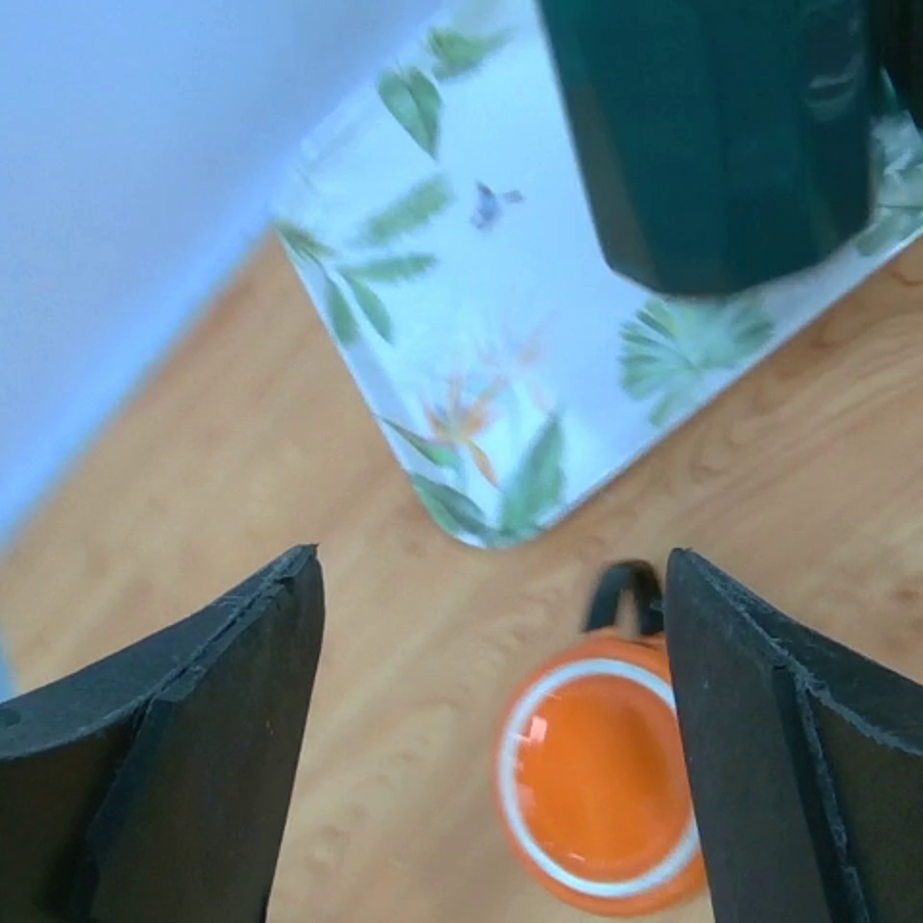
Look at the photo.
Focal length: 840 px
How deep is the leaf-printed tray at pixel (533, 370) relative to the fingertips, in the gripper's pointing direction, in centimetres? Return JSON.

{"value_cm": 21}

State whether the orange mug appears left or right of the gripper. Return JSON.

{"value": "right"}

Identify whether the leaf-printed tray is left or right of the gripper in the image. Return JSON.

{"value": "right"}

